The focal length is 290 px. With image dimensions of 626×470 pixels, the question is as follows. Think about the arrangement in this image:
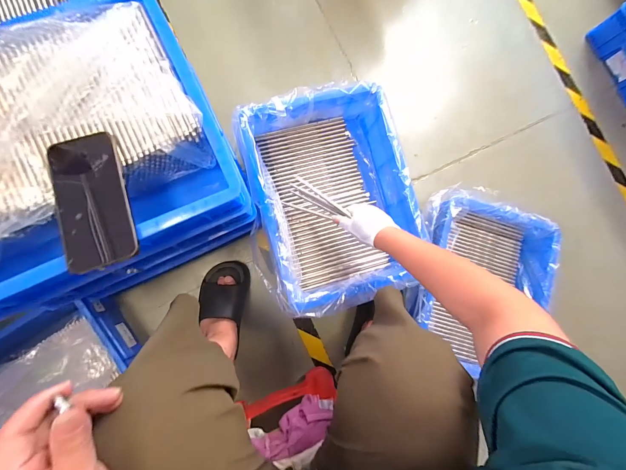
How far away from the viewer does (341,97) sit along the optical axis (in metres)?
0.596

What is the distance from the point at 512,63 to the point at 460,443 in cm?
101.4

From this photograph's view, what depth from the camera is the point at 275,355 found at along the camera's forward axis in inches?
28.43

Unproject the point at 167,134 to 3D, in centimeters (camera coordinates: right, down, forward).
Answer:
(-18.5, -12.7, 37.3)

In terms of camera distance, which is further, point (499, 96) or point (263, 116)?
point (499, 96)

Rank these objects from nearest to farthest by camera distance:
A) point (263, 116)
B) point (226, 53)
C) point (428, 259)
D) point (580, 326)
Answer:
point (428, 259)
point (263, 116)
point (226, 53)
point (580, 326)

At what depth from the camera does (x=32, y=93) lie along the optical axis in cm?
32.3

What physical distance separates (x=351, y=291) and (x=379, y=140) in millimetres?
331

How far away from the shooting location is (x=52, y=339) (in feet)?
1.952

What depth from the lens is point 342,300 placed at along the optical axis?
568 mm

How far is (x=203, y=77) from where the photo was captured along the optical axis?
30.35 inches

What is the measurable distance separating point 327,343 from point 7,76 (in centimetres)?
73.9

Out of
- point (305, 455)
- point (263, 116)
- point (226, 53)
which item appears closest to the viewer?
point (305, 455)

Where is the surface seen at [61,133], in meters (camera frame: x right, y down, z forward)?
(-0.307, -0.124, 0.358)

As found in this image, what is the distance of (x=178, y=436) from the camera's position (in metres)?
0.325

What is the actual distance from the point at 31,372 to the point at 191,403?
1.546ft

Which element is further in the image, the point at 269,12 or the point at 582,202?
the point at 582,202

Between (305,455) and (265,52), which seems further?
(265,52)

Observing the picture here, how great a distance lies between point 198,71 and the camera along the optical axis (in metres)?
0.772

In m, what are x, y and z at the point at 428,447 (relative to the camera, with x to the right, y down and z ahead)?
(0.107, 0.197, 0.273)

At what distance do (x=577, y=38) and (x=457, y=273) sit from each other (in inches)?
38.31

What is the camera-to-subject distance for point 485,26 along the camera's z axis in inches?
32.84

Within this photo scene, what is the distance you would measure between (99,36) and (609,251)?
1.367m
